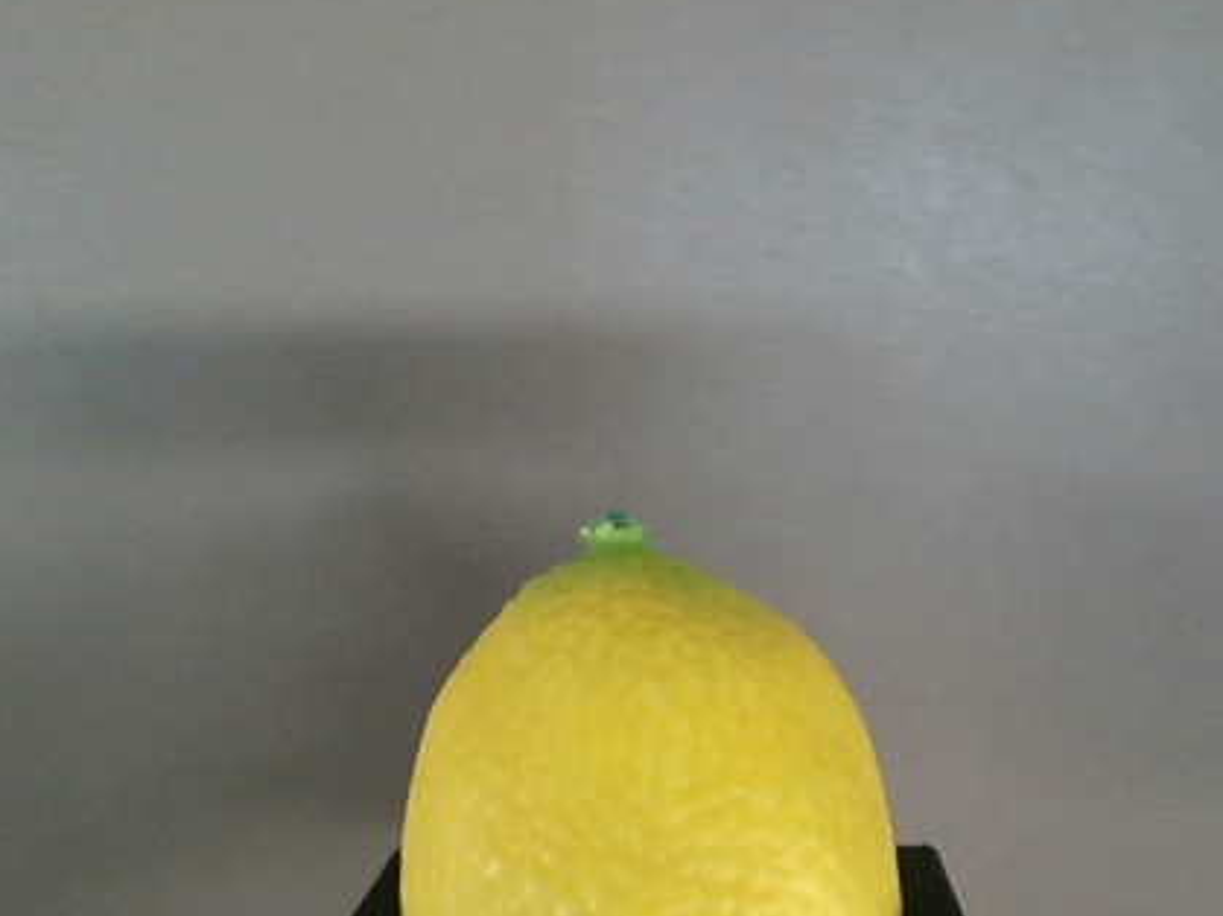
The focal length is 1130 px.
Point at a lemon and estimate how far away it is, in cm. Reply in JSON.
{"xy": [649, 859], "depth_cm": 12.2}
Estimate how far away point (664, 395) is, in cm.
27.2
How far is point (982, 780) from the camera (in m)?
0.293
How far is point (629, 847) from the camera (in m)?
0.122
